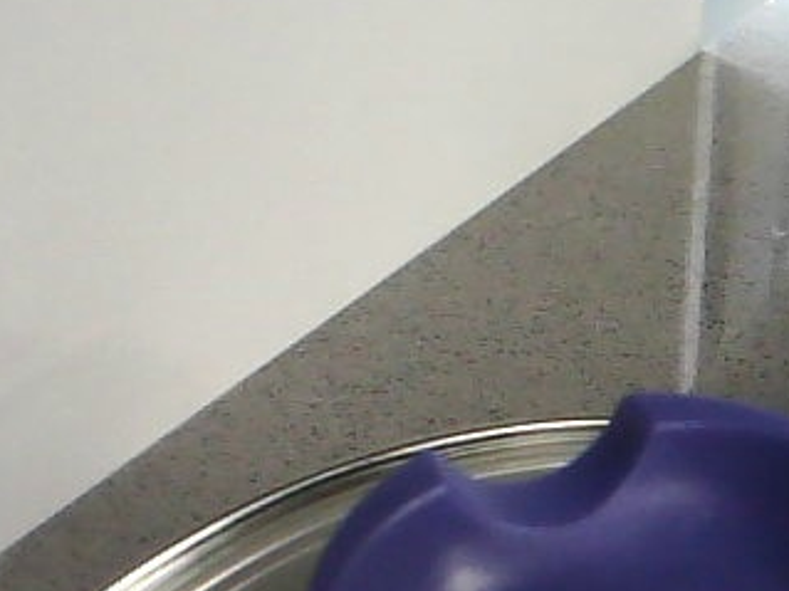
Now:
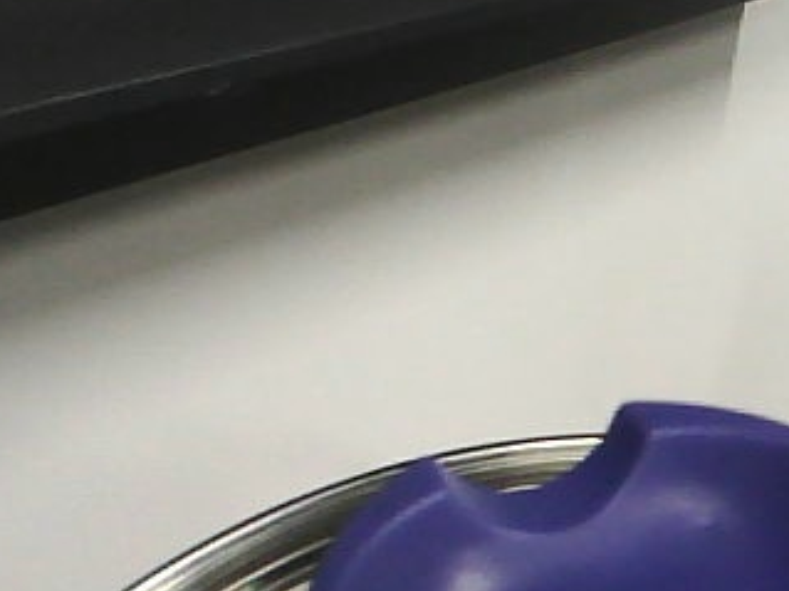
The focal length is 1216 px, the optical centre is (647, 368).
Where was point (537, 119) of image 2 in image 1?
out of view
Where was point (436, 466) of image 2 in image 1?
moved
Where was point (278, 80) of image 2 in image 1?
out of view
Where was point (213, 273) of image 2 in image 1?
out of view
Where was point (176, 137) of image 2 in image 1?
out of view
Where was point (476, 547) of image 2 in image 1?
moved
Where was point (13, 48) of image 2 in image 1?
out of view
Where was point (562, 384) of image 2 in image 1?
out of view
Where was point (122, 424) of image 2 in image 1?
out of view
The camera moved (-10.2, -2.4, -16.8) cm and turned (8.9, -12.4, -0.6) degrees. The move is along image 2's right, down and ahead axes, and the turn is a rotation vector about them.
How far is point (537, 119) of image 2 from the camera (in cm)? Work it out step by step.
Match in image 1: out of view, so can't triangulate
Depth ≈ 44.9 cm
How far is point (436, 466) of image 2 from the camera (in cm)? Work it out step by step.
Match in image 1: it moved, so can't triangulate
Depth ≈ 12.6 cm
